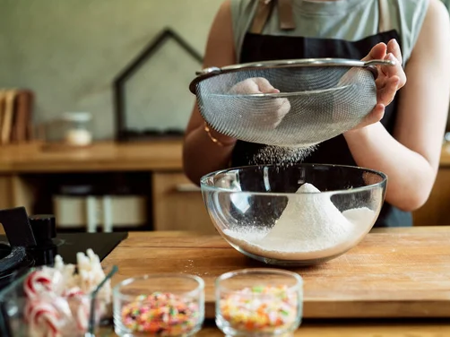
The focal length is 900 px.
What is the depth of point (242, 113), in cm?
111.7
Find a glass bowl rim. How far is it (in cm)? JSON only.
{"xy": [275, 194], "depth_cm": 102.7}
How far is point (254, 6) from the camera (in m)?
1.463
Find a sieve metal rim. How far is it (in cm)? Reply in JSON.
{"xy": [287, 65], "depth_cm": 102.6}
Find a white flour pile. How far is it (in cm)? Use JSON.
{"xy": [307, 229], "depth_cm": 105.8}
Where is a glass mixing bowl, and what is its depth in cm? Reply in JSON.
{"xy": [292, 211], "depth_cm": 105.3}
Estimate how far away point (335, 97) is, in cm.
109.8
